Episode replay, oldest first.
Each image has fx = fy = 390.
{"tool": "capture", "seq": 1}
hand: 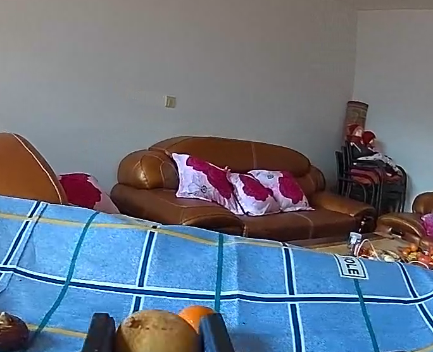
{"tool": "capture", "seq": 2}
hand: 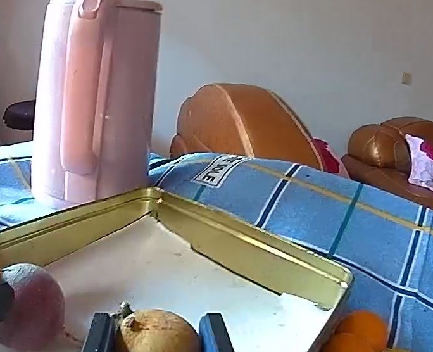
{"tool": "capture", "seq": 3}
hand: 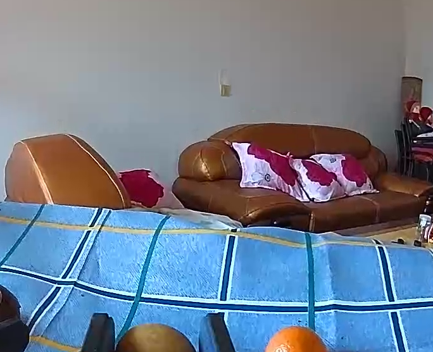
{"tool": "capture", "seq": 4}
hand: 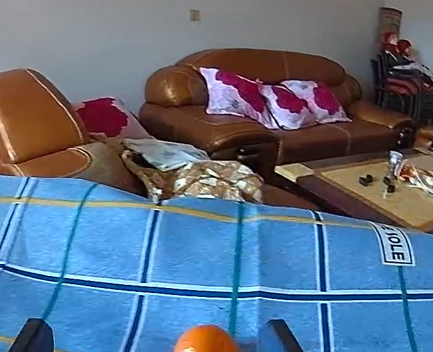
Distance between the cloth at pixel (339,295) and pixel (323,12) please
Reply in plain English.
Roughly 3.69 m.
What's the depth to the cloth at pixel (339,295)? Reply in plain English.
Roughly 0.31 m from the viewpoint.
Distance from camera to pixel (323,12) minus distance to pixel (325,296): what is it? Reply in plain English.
About 3.14 m further away.
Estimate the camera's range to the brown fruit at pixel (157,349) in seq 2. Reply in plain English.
Maybe 0.10 m.
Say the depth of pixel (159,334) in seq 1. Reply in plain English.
0.10 m, roughly.
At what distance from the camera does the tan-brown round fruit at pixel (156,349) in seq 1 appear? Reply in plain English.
I'd estimate 0.10 m.
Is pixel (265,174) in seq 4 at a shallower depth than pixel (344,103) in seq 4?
Yes.
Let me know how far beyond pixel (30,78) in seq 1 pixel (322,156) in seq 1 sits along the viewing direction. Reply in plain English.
Pixel (322,156) in seq 1 sits 1.95 m further back.
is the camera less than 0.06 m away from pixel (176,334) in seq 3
No.
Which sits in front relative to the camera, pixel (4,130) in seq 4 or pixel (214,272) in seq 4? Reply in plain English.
pixel (214,272) in seq 4
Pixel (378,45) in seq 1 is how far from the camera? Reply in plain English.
4.26 m or so.
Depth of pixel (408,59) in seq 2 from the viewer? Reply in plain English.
2.58 m from the camera.
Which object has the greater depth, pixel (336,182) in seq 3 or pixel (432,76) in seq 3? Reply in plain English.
Pixel (432,76) in seq 3, by depth.
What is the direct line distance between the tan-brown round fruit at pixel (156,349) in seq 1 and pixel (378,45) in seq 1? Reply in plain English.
Close to 4.91 m.
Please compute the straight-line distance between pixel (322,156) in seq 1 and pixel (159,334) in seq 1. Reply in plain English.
About 4.37 m.
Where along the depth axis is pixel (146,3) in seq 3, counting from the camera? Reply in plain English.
Depth: 2.58 m.
